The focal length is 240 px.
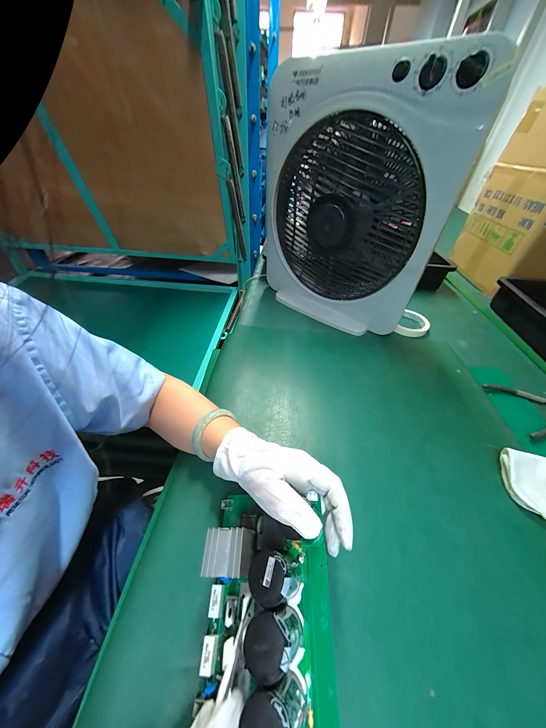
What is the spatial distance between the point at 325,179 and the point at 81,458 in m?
0.553

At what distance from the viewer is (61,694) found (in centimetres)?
26.6

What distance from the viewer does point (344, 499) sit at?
0.751 ft

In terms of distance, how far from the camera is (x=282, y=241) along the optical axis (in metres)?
0.587

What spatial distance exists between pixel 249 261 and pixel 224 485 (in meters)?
0.758

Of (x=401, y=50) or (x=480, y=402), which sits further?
(x=480, y=402)

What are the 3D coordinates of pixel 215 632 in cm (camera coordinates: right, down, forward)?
(-5.2, 24.0, 21.8)

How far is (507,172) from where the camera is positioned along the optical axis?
0.688 metres

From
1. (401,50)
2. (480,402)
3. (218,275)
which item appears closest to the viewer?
(401,50)

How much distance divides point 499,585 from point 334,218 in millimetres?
564

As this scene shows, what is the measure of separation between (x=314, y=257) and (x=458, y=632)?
59.1 centimetres

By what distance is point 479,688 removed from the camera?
0.209 meters

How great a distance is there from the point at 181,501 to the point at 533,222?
958 millimetres

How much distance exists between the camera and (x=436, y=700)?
202 mm

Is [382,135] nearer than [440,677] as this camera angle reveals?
No

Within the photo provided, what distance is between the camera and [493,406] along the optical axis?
1.423ft

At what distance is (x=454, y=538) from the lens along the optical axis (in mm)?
291

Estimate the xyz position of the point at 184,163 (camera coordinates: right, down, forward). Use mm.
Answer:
(-232, -525, 636)

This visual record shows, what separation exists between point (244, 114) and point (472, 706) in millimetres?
993

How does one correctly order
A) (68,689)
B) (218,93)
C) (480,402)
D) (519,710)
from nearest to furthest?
(519,710), (68,689), (480,402), (218,93)

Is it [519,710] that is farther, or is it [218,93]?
[218,93]

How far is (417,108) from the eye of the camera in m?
0.332

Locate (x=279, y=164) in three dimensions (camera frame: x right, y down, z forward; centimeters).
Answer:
(1.4, -40.3, 49.2)
